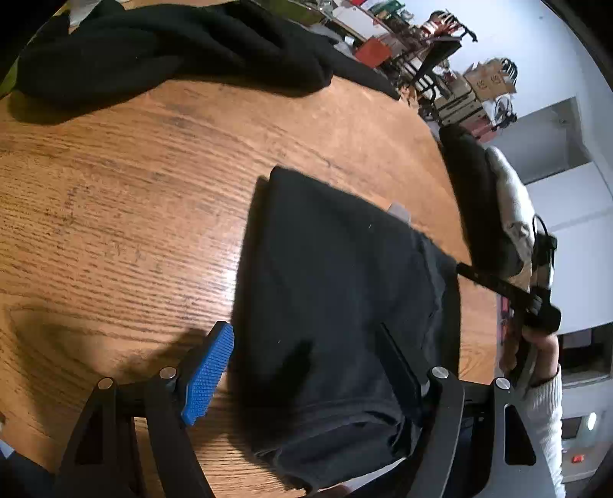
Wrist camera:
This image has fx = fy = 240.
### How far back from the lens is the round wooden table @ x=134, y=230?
4.4in

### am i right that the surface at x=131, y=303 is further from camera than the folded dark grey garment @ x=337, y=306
nope

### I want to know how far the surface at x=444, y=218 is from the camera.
14.4in

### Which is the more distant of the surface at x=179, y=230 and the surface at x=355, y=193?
the surface at x=355, y=193

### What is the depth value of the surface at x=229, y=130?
6.3in

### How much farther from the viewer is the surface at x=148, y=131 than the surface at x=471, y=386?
2.3in

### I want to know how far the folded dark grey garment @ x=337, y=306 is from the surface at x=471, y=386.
4.1in

